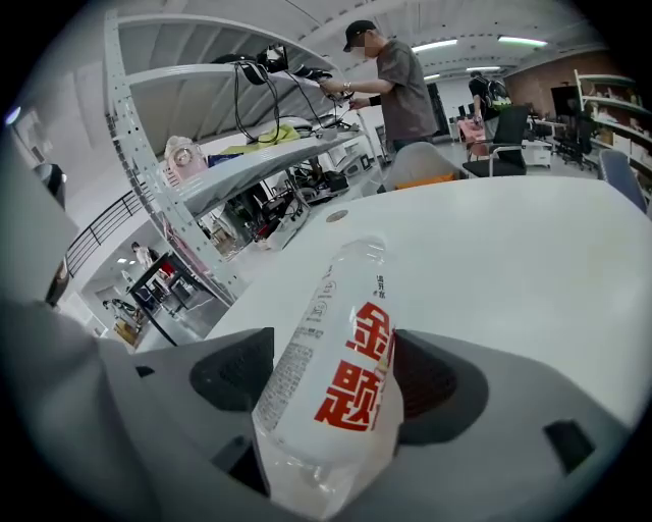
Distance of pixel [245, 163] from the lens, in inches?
16.1
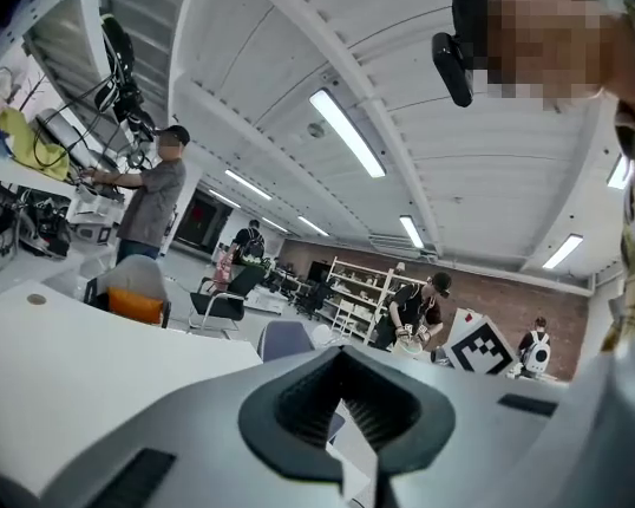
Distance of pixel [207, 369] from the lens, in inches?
16.0
